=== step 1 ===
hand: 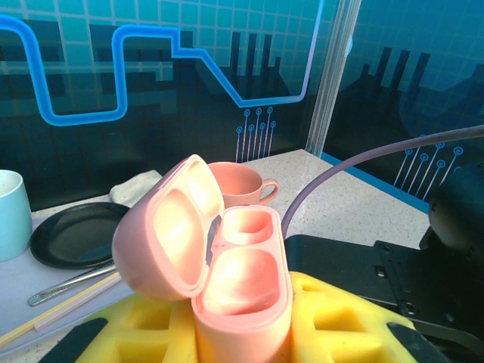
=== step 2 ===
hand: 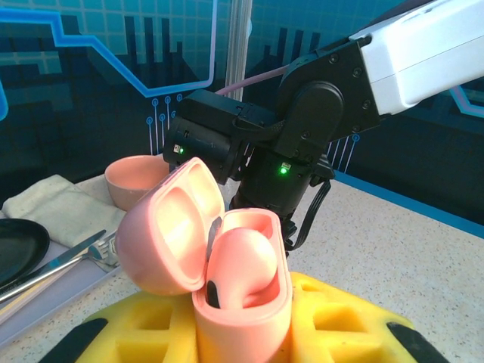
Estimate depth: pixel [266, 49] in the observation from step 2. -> 75.9cm
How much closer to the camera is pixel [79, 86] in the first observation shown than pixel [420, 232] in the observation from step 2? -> 8.1cm
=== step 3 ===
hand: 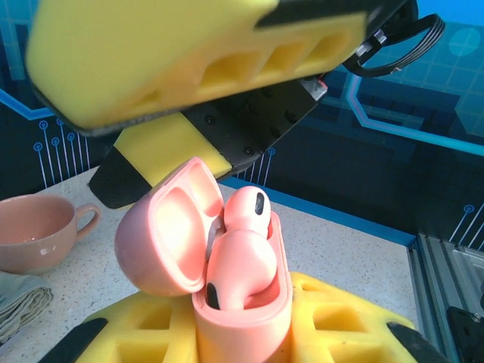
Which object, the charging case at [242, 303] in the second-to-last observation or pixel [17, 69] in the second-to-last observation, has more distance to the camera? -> pixel [17, 69] in the second-to-last observation
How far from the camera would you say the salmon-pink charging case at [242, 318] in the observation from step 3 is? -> 5.4cm
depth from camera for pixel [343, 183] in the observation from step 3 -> 66.8cm
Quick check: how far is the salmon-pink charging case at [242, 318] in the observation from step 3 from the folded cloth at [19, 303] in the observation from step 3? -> 37.2cm
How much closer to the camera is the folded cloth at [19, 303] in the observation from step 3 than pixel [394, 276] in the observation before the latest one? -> 12.4cm
